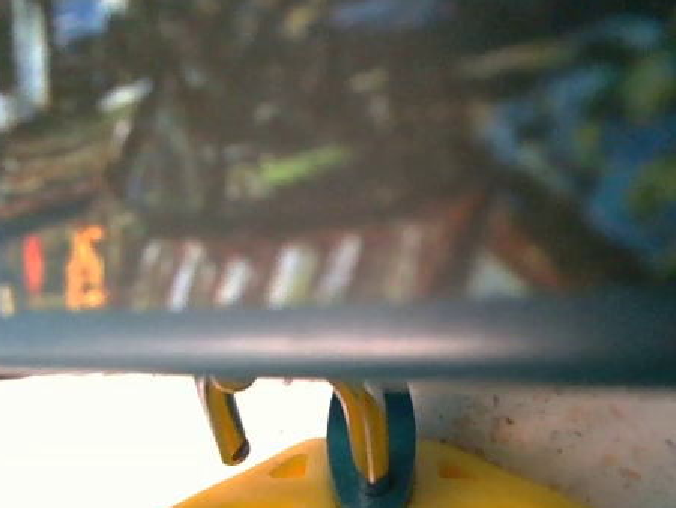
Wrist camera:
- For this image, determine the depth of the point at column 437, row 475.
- 7.9 centimeters
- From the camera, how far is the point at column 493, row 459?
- 9.1 centimeters
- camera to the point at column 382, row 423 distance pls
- 6.8 centimeters
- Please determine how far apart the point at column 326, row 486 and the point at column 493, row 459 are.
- 3.0 centimeters
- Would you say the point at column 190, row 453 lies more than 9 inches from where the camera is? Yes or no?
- No
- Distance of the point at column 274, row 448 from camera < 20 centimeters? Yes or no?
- Yes
